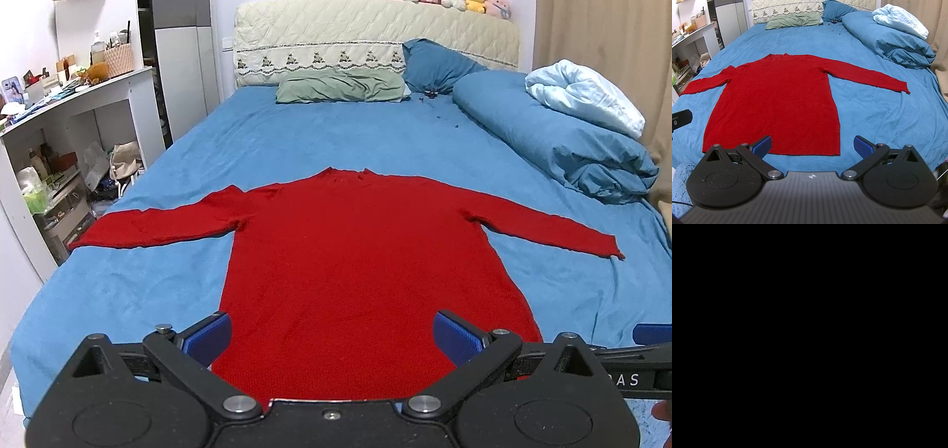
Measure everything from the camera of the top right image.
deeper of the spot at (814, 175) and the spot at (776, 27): spot at (776, 27)
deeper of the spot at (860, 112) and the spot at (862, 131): spot at (860, 112)
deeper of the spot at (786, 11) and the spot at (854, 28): spot at (786, 11)
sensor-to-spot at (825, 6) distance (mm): 1273
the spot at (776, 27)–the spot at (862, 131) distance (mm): 1455
